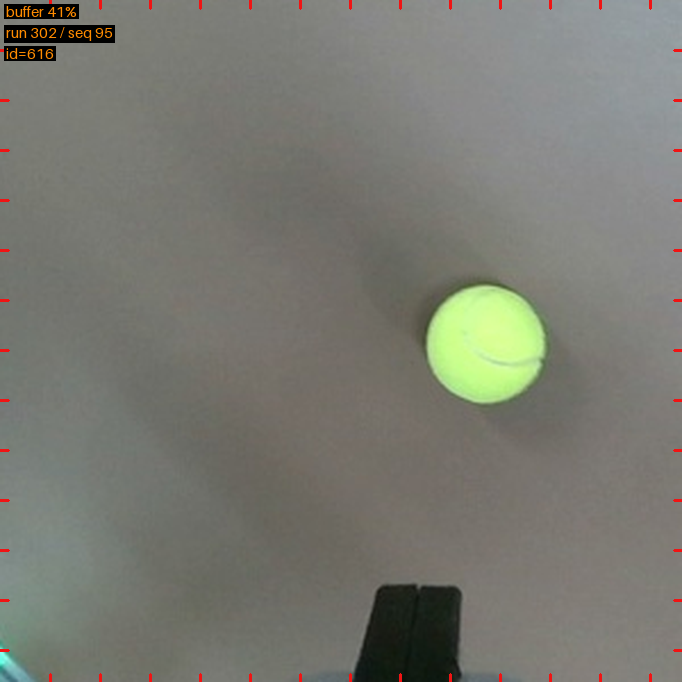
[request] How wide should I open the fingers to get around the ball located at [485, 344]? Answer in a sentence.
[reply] The width across the ball located at [485, 344] works out to 68 mm.
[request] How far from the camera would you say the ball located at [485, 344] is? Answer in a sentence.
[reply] The ball located at [485, 344] lies at roughly 490 mm from the camera.
